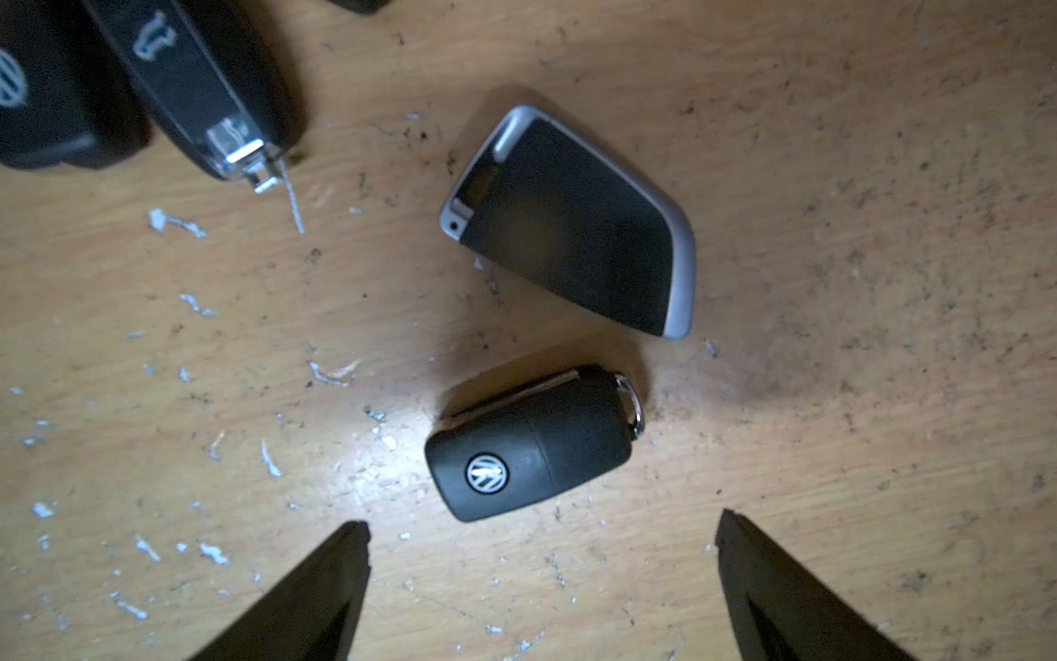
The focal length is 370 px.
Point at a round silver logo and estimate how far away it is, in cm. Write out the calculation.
Pixel: (486, 471)
Opposite edges: (466, 474), (508, 474)
Span in the image = 508 - 466 = 42 px
Actual span ~ 1.3 cm
Depth = focal length * actual span / span in the image = 370 * 1.3 / 42 = 11.5 cm
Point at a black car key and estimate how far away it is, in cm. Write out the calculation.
Pixel: (548, 434)
Opposite edges: (435, 480), (638, 402)
Span in the image = sqrt((638 - 435)**2 + (480 - 402)**2) = 217 px
Actual span ~ 6.9 cm
Depth = focal length * actual span / span in the image = 370 * 6.9 / 217 = 11.8 cm
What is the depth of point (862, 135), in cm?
10.7
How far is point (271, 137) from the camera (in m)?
0.094
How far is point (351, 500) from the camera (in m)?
0.133
